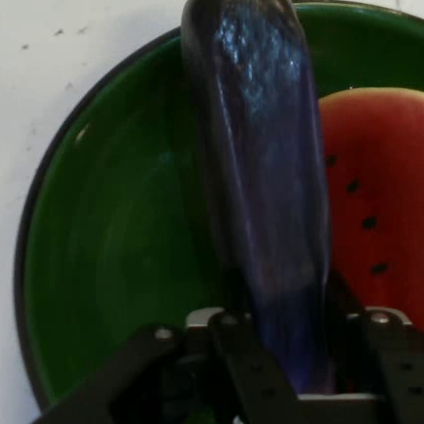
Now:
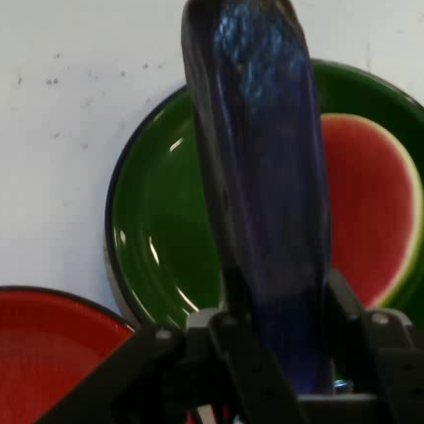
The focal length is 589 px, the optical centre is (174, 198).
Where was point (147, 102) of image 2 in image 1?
[67, 88]
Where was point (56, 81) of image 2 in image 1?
out of view
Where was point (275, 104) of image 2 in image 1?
moved
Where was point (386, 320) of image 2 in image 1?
on the gripper
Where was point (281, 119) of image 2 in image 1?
moved
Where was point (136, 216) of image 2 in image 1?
[68, 287]
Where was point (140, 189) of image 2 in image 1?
[69, 239]
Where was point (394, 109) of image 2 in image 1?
out of view
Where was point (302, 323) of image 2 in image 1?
moved
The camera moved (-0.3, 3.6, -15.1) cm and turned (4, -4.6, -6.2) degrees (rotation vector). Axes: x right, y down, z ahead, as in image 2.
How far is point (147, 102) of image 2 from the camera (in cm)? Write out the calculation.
In image 1: (67, 88)
Lens distortion: small
With the camera's turn undone = (67, 88) rotated by (-4, 4.6, 6.2) degrees = (126, 123)
Parallax in x = 126 - 147 = -21 px
Pixels from centre = 126 - 174 = -48 px
Depth = (focal length * move right - pixels from centre * move ahead) / parallax = (589 * (-0.3) - (-48) * (-15.1)) / (-21) = (-176.7 - 724.8) / (-21) = -901.5 / (-21) = 42.9 cm
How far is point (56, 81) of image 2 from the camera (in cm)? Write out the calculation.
In image 1: out of view, so can't triangulate
Depth by eye ≈ 45.5 cm
